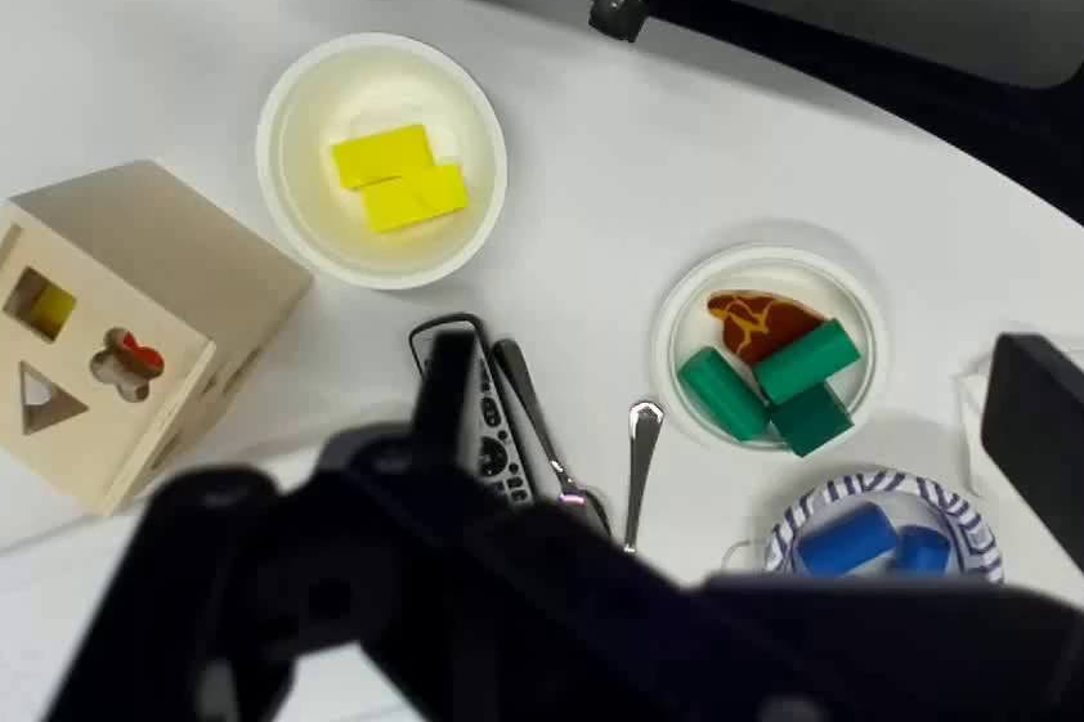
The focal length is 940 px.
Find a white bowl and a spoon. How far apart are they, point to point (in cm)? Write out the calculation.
White bowl: pixel (371, 83), depth ≈ 59.3 cm
Spoon: pixel (645, 417), depth ≈ 64.1 cm
Difference across the image ≈ 28.1 cm
Depth difference = 64.1 - 59.3 = 4.8 cm
Total distance = √(difference across the image² + depth difference²) = √(28.1² + 4.8²) = 28.5 cm
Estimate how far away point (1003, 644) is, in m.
0.088
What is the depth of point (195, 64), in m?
0.622
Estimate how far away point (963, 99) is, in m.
1.420
